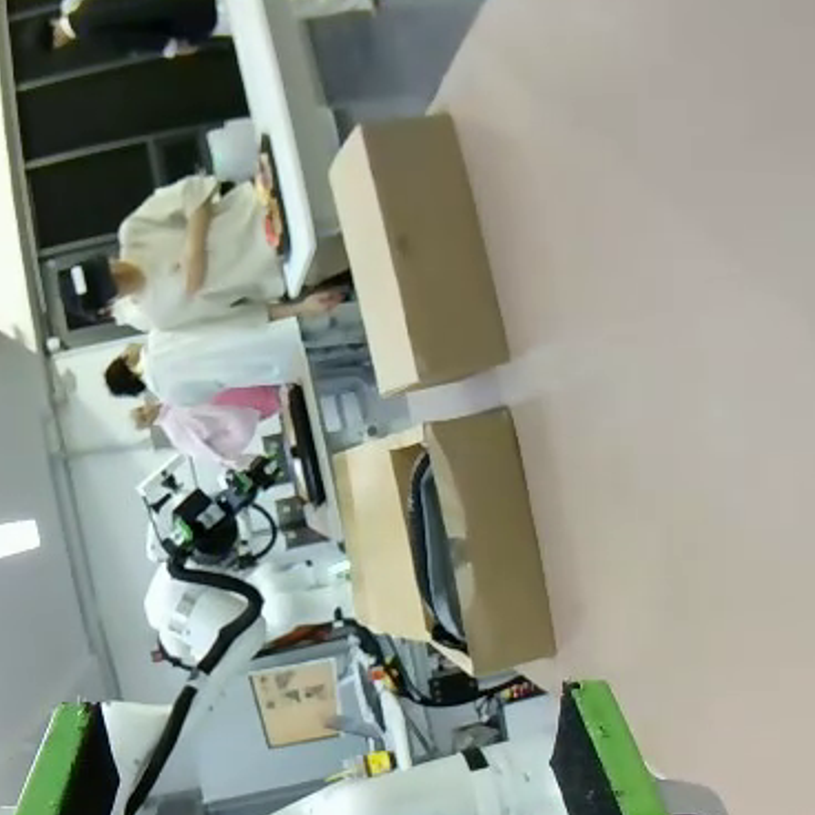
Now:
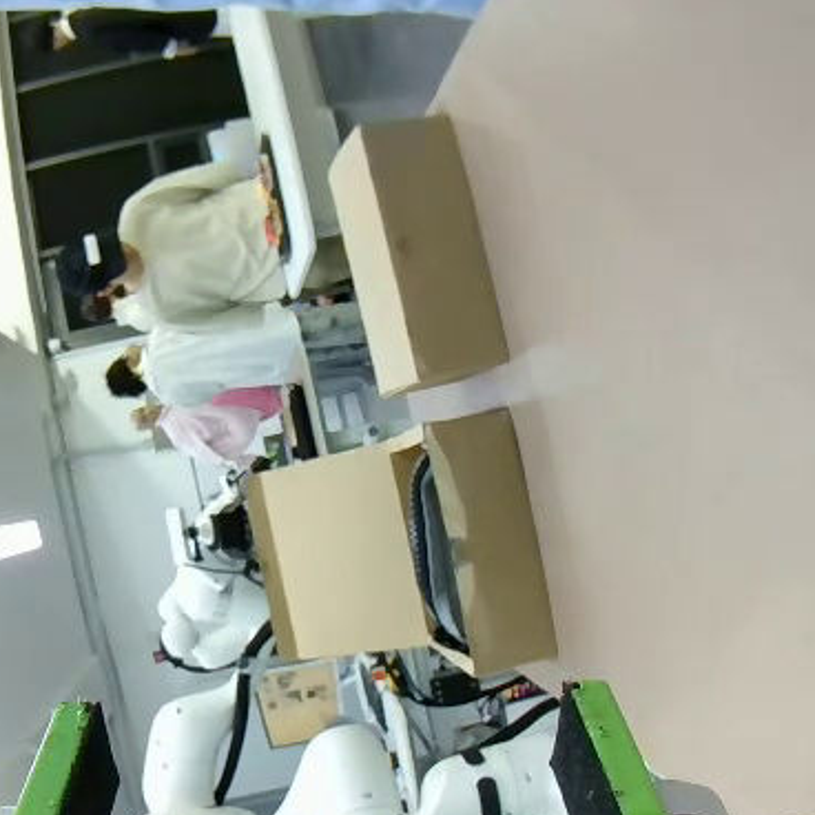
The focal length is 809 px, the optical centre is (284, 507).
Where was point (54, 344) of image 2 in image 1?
[53, 343]
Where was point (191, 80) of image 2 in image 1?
[191, 80]
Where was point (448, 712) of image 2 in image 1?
[446, 711]
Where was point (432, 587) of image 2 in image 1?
[431, 586]
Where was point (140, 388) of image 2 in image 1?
[139, 388]
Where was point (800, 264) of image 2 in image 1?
[801, 263]
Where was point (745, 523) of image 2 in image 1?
[745, 522]
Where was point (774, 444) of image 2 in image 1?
[774, 442]
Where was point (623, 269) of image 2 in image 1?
[624, 267]
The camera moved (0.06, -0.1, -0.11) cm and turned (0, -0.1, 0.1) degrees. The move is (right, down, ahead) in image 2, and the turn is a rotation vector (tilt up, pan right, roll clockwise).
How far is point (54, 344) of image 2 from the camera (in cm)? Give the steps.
Same point in image 1: (53, 343)
Lens distortion: too large to triangulate
Estimated depth ≈ 600.2 cm
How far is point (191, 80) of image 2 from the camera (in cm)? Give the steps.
Same point in image 1: (191, 80)
Lens distortion: too large to triangulate
Estimated depth ≈ 625.0 cm
